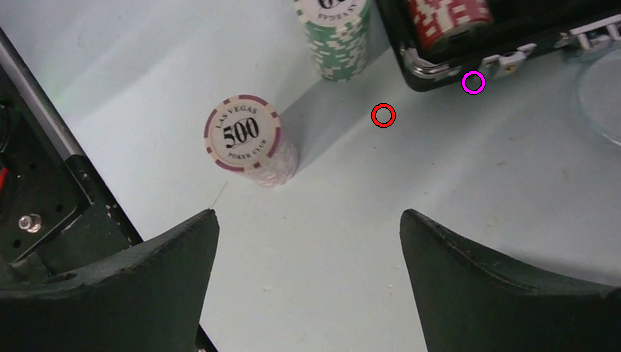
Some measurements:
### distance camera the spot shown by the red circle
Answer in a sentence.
The spot shown by the red circle sits about 227 mm away.

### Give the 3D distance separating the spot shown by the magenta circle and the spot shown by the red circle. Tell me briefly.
approx 63 mm

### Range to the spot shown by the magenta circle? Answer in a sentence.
It's about 222 mm away.

